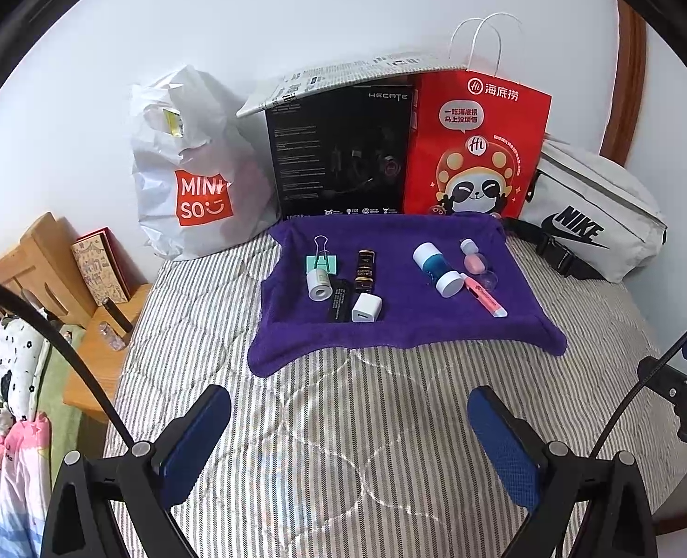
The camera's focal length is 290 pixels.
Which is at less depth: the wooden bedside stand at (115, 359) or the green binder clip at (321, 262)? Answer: green binder clip
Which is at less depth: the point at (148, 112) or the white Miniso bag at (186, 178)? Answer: point at (148, 112)
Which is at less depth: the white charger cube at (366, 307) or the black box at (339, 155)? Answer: white charger cube
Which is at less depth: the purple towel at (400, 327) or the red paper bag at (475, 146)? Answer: purple towel
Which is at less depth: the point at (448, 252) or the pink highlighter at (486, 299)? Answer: pink highlighter at (486, 299)
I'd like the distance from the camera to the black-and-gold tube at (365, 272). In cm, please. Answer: 38.4
